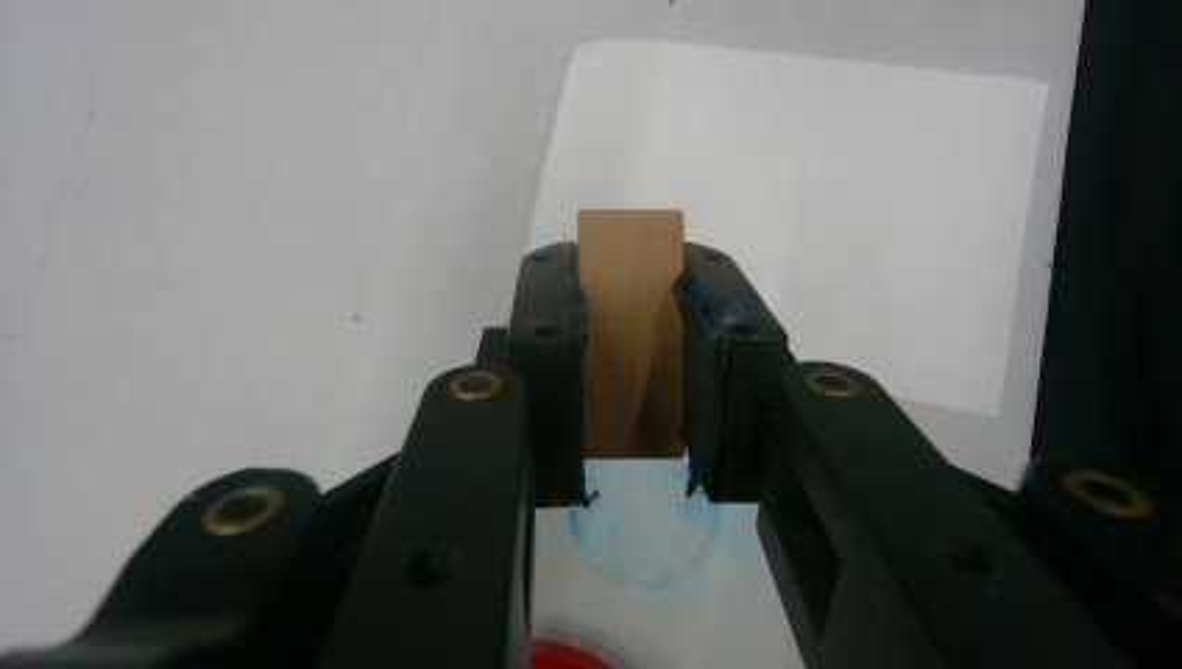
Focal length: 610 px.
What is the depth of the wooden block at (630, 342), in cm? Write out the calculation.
True span ~ 3.8 cm
Edges: (630, 210), (630, 455)
Span in pixels = 455 - 210 = 245 px
Distance from the camera = focal length * true span / span in pixels = 610 * 3.8 / 245 = 9.5 cm
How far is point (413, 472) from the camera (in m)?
0.057
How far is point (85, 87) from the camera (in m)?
0.236
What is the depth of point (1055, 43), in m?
0.186
